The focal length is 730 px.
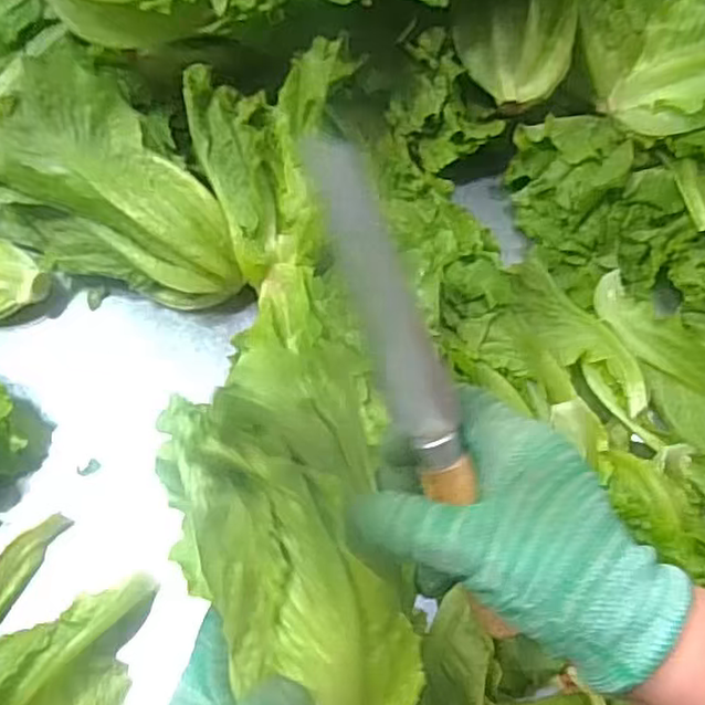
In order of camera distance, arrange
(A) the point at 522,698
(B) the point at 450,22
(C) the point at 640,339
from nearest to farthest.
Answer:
(A) the point at 522,698, (C) the point at 640,339, (B) the point at 450,22

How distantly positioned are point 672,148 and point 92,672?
521 mm

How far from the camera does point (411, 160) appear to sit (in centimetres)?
57.1

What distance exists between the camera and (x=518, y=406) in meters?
0.45

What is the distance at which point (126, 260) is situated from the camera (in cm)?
52.5

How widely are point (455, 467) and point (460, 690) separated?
0.22 m

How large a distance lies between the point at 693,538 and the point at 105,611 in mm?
363

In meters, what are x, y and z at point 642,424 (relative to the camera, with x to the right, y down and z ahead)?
(0.197, 0.049, 0.484)

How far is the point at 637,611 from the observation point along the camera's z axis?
9.30 inches

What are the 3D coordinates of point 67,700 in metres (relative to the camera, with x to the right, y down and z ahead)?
(-0.174, 0.214, 0.444)

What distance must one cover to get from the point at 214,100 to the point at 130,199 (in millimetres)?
87

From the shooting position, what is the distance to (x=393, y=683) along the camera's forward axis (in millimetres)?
264

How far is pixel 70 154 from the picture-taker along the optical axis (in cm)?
52.8

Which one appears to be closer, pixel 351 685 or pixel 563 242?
pixel 351 685

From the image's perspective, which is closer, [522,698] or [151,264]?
[522,698]

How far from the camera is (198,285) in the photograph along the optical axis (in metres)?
0.53

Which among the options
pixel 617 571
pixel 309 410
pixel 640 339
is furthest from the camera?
pixel 640 339

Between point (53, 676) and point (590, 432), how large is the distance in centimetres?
36.2

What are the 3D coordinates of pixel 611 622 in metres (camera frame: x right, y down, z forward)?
(0.087, 0.091, 0.234)

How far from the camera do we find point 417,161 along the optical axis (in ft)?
1.93

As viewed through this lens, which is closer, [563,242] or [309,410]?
[309,410]

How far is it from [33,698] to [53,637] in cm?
3.6

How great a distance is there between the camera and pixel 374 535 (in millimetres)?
258
